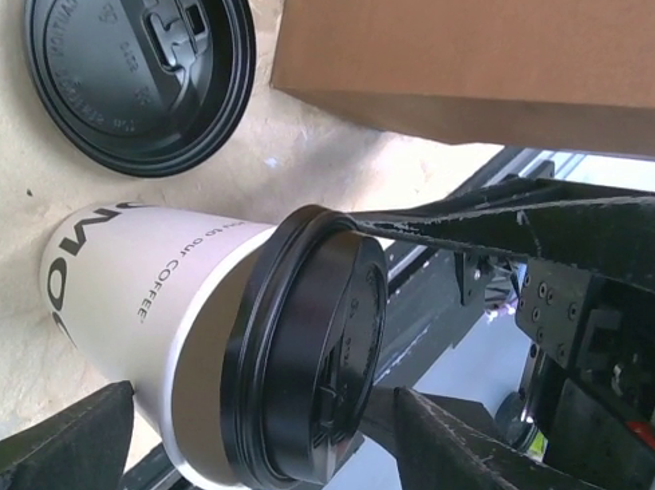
sideways offset of the black lid at x=142, y=66 from fingertips: 49 millimetres left
approach-axis distance from the fingertips to the black lid at x=142, y=66: 128 millimetres
